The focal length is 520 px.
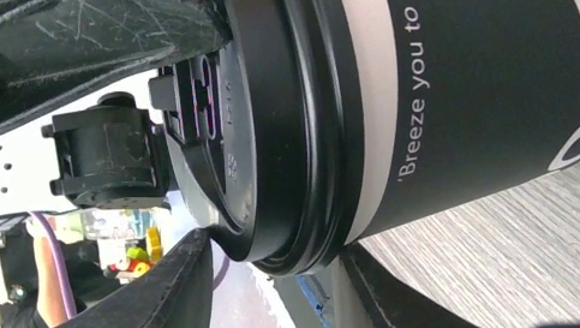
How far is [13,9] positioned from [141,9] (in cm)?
2.9

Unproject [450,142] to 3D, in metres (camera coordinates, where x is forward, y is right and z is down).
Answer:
(0.107, 0.033, -0.004)

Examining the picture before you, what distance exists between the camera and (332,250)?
10.6 centimetres

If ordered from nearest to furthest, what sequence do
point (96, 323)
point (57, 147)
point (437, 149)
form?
1. point (96, 323)
2. point (437, 149)
3. point (57, 147)

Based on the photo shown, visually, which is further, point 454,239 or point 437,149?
point 454,239

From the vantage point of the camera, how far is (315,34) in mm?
90

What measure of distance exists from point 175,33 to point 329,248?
0.180ft

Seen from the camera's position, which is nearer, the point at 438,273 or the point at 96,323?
the point at 96,323

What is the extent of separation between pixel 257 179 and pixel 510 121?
0.193 feet

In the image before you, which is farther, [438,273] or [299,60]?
[438,273]

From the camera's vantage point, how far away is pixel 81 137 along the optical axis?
0.407 metres

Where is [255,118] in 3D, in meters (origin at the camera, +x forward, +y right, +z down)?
(0.090, -0.006, -0.008)

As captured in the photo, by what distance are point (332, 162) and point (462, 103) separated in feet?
0.106

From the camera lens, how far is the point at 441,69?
0.101 meters

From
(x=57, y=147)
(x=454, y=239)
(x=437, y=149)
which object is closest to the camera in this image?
(x=437, y=149)

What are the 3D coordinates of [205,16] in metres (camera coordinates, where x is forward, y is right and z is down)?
(0.103, -0.017, -0.029)

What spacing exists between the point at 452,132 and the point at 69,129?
0.367 m

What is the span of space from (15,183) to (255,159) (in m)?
0.365

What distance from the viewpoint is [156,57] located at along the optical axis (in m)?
0.116

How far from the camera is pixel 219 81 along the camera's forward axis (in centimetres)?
11.1

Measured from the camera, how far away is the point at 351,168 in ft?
0.309

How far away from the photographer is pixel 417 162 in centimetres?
10.4

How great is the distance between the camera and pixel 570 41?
0.399ft
